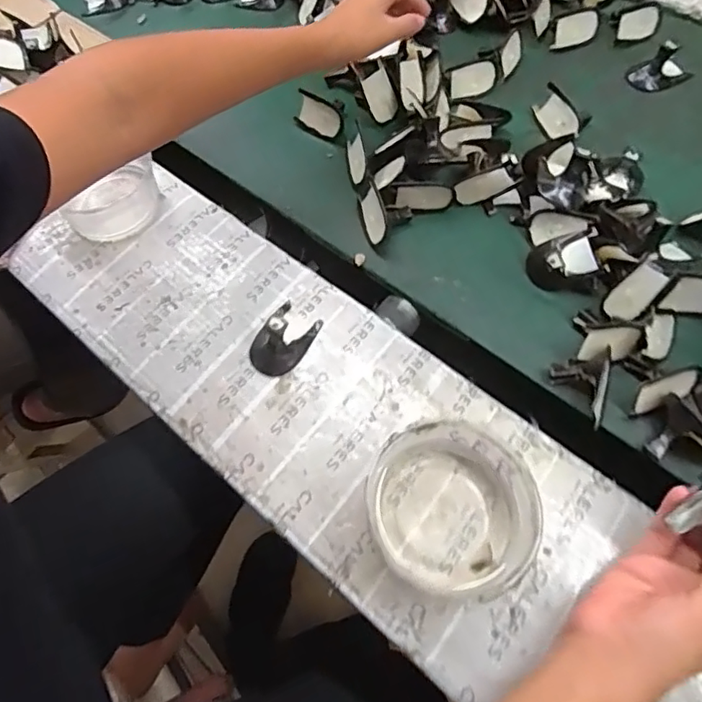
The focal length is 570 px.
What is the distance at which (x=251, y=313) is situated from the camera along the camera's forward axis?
0.553 meters

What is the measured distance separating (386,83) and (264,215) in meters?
0.215

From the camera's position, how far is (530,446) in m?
0.503

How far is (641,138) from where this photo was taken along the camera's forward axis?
657 mm

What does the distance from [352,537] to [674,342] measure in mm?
336

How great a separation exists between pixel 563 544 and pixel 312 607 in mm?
840

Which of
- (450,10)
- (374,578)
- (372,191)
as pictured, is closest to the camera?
(374,578)

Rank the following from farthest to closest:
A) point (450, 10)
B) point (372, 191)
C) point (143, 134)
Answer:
1. point (450, 10)
2. point (372, 191)
3. point (143, 134)

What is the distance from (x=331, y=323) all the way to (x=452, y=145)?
0.247m

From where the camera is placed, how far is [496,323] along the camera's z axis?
565 mm

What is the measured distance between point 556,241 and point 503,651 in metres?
0.349

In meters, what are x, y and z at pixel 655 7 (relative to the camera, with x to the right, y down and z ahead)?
(0.384, -0.437, 0.703)

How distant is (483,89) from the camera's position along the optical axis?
0.670 m

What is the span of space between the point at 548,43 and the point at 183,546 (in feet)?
2.501

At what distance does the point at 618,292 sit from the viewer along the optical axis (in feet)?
1.778

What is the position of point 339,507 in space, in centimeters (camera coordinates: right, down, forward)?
(-1.1, 12.1, 48.2)

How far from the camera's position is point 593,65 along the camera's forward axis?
0.704 metres

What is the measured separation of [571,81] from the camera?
0.687m

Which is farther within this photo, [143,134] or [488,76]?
[488,76]

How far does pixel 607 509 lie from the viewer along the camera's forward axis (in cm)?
48.4

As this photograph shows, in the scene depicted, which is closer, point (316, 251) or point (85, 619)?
point (85, 619)

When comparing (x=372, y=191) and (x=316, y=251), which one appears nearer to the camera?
(x=372, y=191)

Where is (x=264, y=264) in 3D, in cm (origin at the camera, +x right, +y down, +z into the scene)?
(-9.0, -9.1, 57.4)
